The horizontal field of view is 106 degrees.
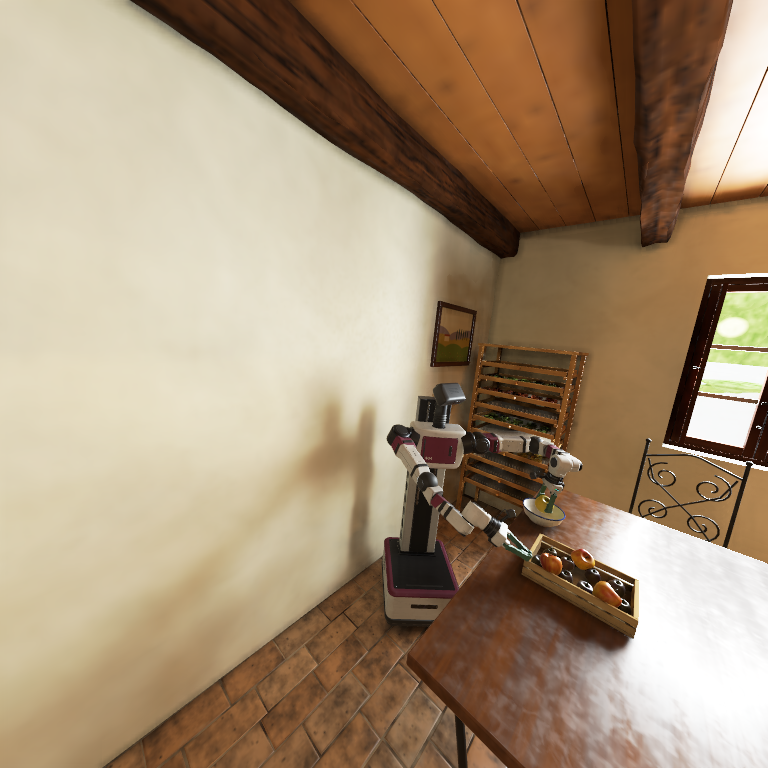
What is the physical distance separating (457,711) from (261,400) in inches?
41.75

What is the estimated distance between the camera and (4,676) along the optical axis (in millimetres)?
771

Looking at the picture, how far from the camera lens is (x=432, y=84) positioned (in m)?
1.094

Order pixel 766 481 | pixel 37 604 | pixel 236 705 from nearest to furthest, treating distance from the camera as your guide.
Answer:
pixel 37 604
pixel 236 705
pixel 766 481

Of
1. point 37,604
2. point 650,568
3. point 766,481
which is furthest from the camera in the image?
point 766,481

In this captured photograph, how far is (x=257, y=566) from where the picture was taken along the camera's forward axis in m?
1.291

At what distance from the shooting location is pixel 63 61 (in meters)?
0.663

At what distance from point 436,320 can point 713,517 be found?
2.131 m

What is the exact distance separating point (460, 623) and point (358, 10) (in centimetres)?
180.4

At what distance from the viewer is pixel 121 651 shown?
0.961 metres

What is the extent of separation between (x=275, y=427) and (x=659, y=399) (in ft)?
7.925

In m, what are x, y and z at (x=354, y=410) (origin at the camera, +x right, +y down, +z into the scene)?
(-0.159, 0.143, 1.564)

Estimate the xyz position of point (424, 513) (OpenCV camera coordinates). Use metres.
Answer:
(0.237, 0.757, 1.697)

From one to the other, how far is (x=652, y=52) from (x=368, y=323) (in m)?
1.209

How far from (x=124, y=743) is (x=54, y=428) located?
46.27 inches

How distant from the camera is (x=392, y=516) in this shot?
80.06 inches

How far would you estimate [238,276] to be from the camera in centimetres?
101.8

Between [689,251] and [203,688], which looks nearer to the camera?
[203,688]

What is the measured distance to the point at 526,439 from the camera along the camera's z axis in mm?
1466

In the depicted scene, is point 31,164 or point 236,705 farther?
point 236,705

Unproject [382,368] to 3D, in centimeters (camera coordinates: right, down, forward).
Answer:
(-0.9, -8.9, 167.1)

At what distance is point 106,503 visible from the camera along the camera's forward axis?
86.3 centimetres

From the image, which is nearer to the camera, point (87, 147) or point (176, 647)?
point (87, 147)
